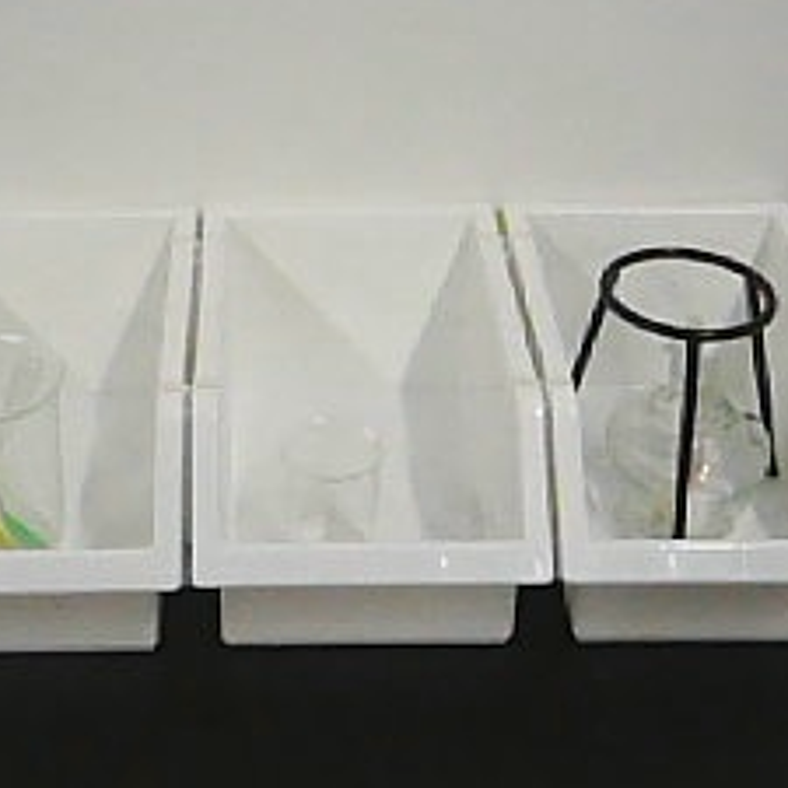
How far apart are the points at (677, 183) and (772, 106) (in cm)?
6.3
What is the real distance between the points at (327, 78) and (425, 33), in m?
0.056
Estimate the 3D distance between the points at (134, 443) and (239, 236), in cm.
12.2
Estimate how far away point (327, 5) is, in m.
0.872
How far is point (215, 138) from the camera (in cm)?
90.2
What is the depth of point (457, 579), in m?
0.734
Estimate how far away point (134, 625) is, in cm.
75.7
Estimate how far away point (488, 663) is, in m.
0.758
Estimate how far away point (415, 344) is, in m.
0.934
